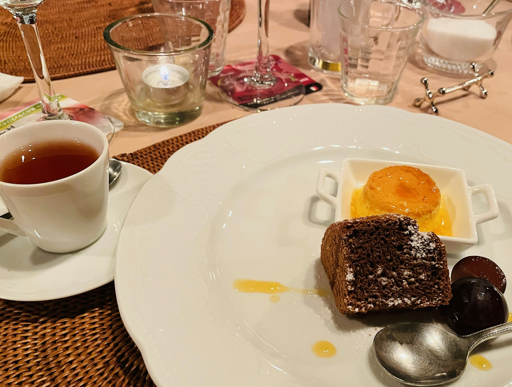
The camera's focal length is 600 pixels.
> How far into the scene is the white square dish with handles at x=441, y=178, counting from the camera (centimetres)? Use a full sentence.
Looking through the camera, the white square dish with handles at x=441, y=178 is about 40 centimetres away.
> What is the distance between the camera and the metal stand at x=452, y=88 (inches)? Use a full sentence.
From the viewpoint of this photo, the metal stand at x=452, y=88 is 20 inches away.
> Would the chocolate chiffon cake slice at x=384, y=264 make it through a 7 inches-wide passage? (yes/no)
Yes
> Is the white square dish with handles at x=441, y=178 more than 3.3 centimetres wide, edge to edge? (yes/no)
Yes
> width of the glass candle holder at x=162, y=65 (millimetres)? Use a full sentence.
For the glass candle holder at x=162, y=65, the width is 88 millimetres.
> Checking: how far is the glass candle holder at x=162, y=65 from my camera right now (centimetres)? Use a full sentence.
The camera sees the glass candle holder at x=162, y=65 at a depth of 46 centimetres.
